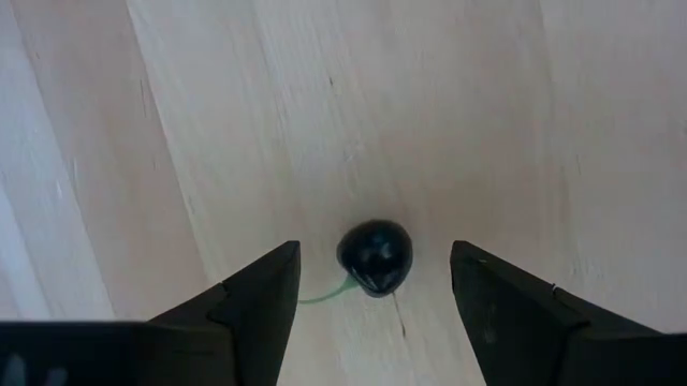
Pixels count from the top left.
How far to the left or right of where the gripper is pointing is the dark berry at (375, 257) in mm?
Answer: left by 1
